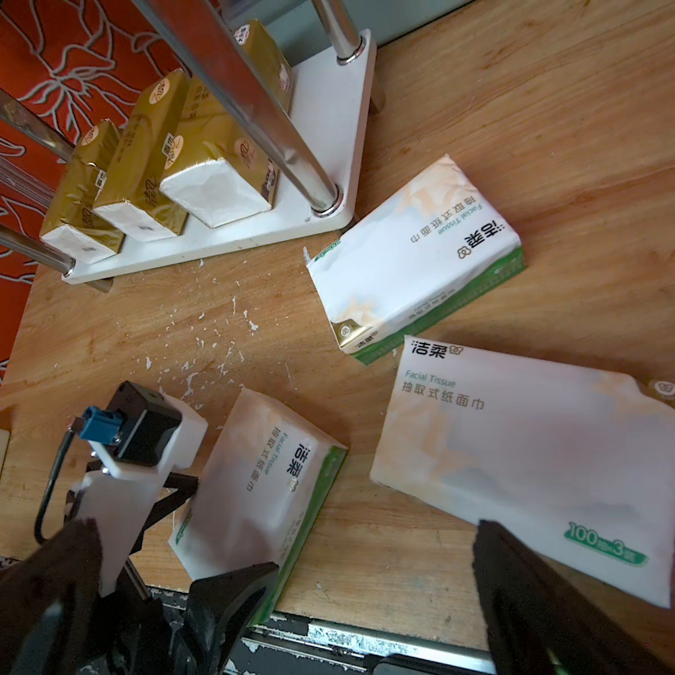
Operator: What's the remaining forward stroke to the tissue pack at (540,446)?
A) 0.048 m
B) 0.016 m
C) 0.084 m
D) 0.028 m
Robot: C) 0.084 m
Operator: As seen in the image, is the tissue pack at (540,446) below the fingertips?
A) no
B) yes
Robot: A) no
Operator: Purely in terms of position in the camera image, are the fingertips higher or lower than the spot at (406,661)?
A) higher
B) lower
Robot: A) higher
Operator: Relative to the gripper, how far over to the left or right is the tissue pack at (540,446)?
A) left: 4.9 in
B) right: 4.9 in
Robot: B) right: 4.9 in
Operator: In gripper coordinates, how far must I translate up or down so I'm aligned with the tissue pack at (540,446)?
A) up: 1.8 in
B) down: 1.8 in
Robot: B) down: 1.8 in
